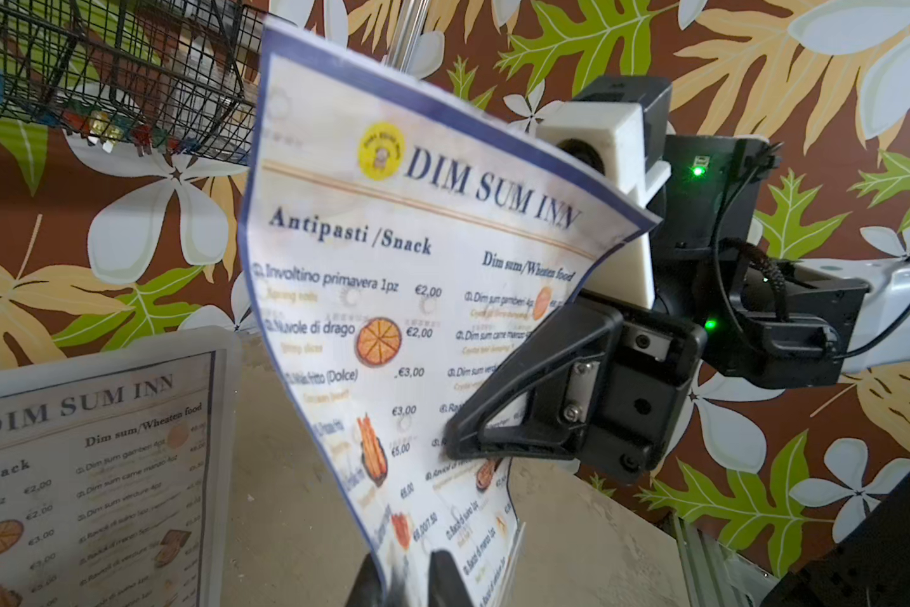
Work out how far left or right the menu at [18, 514] is from the claw.
(A) 16.8 cm to the right
(B) 16.8 cm to the left
-> B
Forward gap along the approach axis between gripper tips and the menu at [18, 514]?
(A) 10.7 cm
(B) 6.7 cm
-> B
